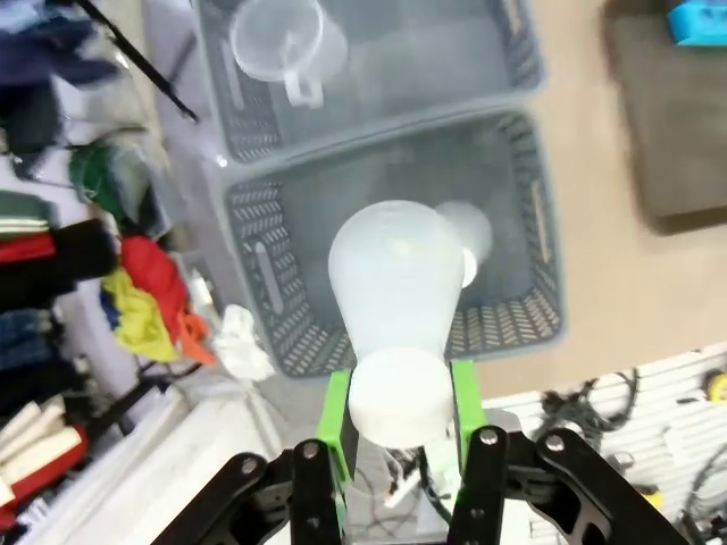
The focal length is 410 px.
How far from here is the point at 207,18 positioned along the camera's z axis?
0.343 metres

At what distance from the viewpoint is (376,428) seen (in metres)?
0.127

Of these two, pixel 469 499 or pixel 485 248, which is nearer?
pixel 469 499

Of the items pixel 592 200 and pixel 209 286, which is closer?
pixel 592 200

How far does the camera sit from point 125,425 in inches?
68.46

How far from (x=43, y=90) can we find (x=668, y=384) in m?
2.023

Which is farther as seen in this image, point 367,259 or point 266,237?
point 266,237

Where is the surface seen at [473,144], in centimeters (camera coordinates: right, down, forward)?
(12.0, -15.1, 43.7)

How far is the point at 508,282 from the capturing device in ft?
1.559

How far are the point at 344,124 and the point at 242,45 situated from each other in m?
0.152

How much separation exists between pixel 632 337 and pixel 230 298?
142.6 cm

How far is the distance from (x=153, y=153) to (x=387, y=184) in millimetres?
1340

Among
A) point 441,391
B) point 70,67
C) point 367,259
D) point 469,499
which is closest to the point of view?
point 469,499

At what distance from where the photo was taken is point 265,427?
1734 millimetres

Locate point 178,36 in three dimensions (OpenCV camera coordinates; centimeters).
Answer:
(-73.9, -95.7, 131.7)

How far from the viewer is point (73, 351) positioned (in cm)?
194.9

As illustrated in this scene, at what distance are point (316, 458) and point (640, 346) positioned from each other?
53.1cm

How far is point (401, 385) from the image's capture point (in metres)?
0.126

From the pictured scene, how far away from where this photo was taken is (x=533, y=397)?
0.656 metres

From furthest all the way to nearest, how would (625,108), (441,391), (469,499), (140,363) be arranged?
(140,363) > (625,108) > (441,391) > (469,499)

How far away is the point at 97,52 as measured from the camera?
4.301 ft

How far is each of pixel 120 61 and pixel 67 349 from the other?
1.624 metres

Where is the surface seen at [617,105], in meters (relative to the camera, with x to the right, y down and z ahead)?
(0.291, -0.201, 0.386)
